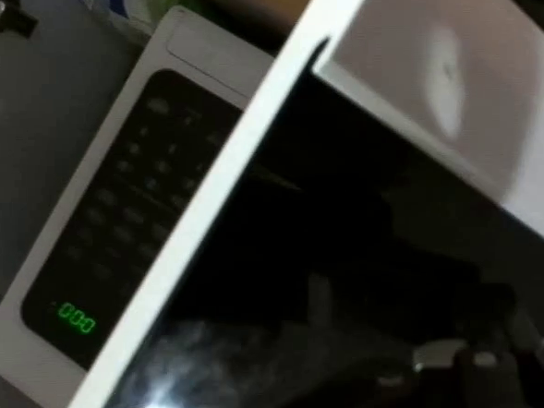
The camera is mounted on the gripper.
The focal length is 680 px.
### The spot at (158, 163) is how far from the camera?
Around 45.5 cm

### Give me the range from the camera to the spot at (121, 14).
Around 53.2 cm

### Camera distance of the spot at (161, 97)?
Around 45.9 cm

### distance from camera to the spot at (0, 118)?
Around 56.9 cm

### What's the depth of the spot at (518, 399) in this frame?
Around 10.3 cm

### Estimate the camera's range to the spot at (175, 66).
Around 45.8 cm

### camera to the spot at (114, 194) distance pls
Around 46.0 cm

